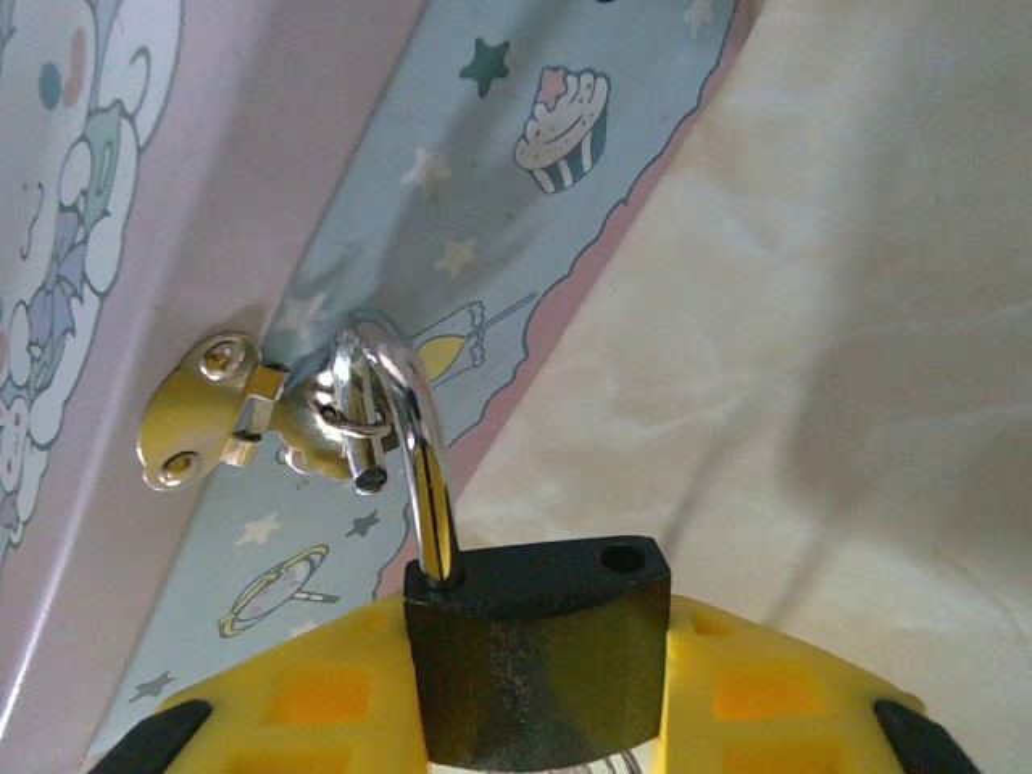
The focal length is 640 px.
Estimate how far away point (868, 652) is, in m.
0.089
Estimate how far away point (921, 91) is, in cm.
8.8
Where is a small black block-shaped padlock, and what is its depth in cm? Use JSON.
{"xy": [539, 652], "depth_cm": 7.4}
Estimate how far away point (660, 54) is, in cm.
9.7
